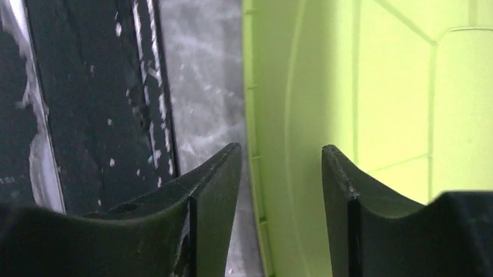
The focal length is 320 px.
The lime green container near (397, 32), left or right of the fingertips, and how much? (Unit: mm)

65 millimetres right

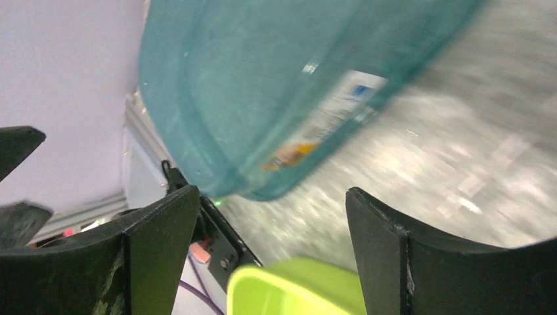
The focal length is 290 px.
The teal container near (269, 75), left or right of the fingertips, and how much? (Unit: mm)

10 millimetres left

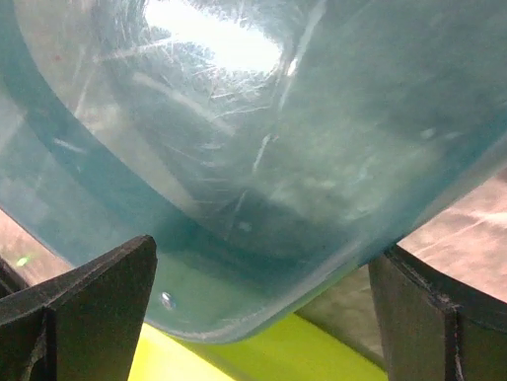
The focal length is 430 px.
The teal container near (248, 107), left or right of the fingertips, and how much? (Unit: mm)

11 millimetres left

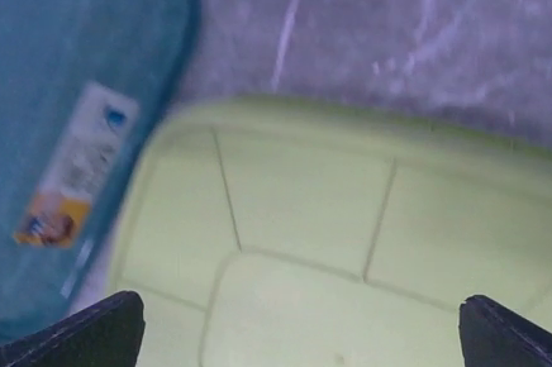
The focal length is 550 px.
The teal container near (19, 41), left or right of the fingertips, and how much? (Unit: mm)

251 millimetres left

